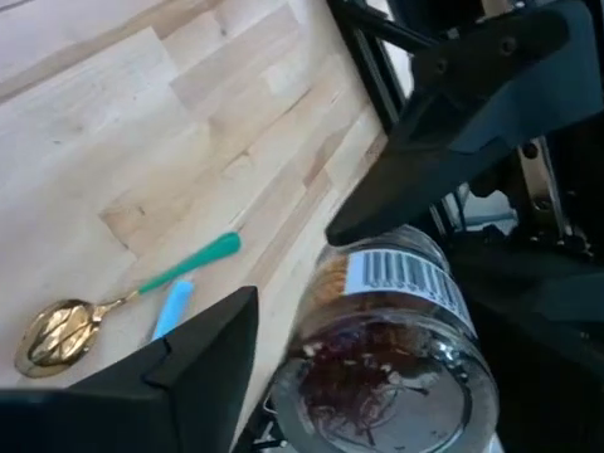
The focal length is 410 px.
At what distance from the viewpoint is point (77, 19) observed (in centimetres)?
30.1

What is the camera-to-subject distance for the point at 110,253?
304 mm

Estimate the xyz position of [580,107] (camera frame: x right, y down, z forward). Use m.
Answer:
(0.074, -0.032, 0.104)

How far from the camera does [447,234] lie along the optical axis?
0.744 m

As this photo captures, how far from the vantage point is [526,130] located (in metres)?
0.107

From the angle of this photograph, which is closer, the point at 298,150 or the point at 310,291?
the point at 310,291

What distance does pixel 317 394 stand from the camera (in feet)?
0.241

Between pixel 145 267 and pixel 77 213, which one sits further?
pixel 145 267

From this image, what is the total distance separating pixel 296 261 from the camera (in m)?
0.458

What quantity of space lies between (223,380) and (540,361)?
0.194ft

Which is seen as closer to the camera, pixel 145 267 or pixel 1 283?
pixel 1 283

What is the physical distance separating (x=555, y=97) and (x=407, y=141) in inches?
1.58

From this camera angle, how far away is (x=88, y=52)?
305mm

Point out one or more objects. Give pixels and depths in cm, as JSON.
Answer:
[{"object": "spice jar", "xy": [388, 340], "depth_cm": 6.8}]

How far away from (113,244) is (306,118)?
0.905 feet

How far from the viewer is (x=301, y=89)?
49.2cm

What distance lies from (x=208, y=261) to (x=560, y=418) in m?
0.328

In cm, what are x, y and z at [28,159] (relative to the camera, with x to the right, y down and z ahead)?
(-17.7, -4.3, 27.0)
